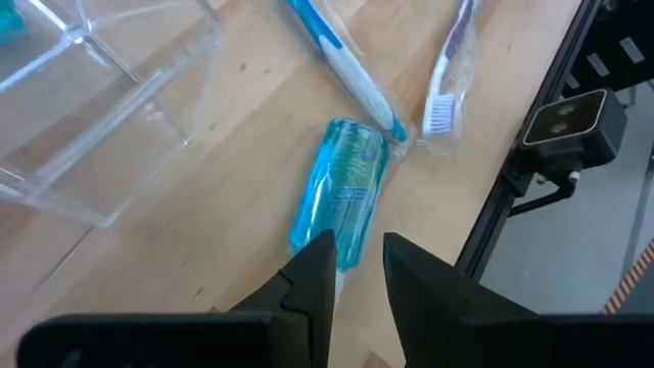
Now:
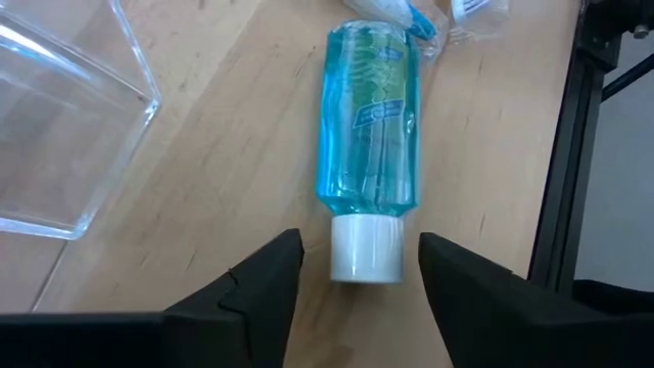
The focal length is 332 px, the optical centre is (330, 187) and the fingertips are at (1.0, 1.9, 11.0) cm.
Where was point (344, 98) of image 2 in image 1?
[328, 176]
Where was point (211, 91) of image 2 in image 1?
[231, 137]
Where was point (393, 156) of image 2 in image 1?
[350, 229]
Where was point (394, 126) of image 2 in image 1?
[357, 207]
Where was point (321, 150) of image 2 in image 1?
[301, 208]
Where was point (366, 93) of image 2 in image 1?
[344, 177]
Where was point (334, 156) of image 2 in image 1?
[310, 215]
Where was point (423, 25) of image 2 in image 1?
[398, 132]
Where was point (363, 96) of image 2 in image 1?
[341, 179]
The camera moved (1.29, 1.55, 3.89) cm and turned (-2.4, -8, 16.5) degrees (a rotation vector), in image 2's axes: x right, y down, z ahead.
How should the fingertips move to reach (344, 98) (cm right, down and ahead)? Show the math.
Match in image 1: (328, 176)
Lens distortion: small
With the camera's turn undone = (328, 176) rotated by (2.4, 8, -16.5) degrees = (369, 156)
Shift in y = 156 − 98 = 58 px
Pixels from centre = 156 − 187 = -31 px
Depth = (focal length × move down − pixels from centre × move ahead) / shift = (332 × 1.55 − (-31) × 3.89) / 58 = (514.6 − (-120.59)) / 58 = 635.19 / 58 = 11.0 cm
Right of the camera = (x − centre x) × depth / focal length = (344 − 330) × 11.0 / 332 = 0.5 cm
Down from the camera = (y − centre y) × depth / focal length = (98 − 187) × 11.0 / 332 = -2.9 cm
Offset = (right, down, depth) − fingertips = (0.5, -2.9, 11.0) − (1.0, 1.9, 11.0) = (-0.5, -4.8, 0.0) cm
Between the fingers? no
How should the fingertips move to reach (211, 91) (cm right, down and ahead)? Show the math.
Match in image 1: (231, 137)
Lens distortion: small
With the camera's turn undone = (231, 137) rotated by (2.4, 8, -16.5) degrees = (267, 148)
Shift in y = 148 − 91 = 57 px
Pixels from centre = 148 − 187 = -39 px
Depth = (focal length × move down − pixels from centre × move ahead) / shift = (332 × 1.55 − (-39) × 3.89) / 57 = (514.6 − (-151.71)) / 57 = 666.31 / 57 = 11.7 cm
Right of the camera = (x − centre x) × depth / focal length = (211 − 330) × 11.7 / 332 = -4.2 cm
Down from the camera = (y − centre y) × depth / focal length = (91 − 187) × 11.7 / 332 = -3.4 cm
Offset = (right, down, depth) − fingertips = (-4.2, -3.4, 11.7) − (1.0, 1.9, 11.0) = (-5.2, -5.3, 0.7) cm
Between the fingers? no
